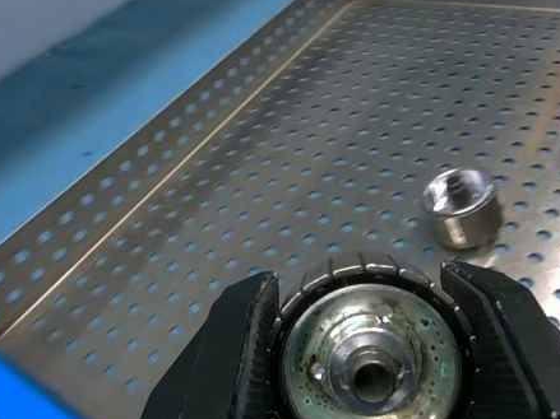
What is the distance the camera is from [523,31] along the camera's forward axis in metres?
0.351

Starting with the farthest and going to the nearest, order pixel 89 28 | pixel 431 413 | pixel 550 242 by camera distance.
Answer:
pixel 89 28 → pixel 550 242 → pixel 431 413

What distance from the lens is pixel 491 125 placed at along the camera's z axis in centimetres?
29.1

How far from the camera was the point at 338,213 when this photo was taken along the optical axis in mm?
267

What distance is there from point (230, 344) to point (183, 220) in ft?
0.737

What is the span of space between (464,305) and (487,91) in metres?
0.267

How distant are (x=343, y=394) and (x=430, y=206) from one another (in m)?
0.169

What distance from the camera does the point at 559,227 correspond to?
0.229 m

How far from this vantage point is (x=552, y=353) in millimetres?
64

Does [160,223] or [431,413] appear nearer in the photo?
[431,413]

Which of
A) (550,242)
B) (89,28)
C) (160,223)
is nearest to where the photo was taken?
(550,242)

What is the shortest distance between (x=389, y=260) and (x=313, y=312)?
0.65 inches

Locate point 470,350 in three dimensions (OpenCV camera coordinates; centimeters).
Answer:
(3.1, 2.3, 8.0)

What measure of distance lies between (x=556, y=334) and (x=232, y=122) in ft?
1.002

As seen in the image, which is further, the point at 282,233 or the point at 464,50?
the point at 464,50

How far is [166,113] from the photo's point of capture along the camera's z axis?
0.318 metres

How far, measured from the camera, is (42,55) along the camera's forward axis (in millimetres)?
535

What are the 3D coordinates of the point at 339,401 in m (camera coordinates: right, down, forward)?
(0.010, 0.032, 0.082)

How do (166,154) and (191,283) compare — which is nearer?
(191,283)

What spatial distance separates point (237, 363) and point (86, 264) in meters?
0.243

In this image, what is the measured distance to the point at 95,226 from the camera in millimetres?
300

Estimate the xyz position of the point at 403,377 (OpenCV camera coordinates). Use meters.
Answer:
(0.020, 0.028, 0.081)

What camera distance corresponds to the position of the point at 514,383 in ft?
0.208
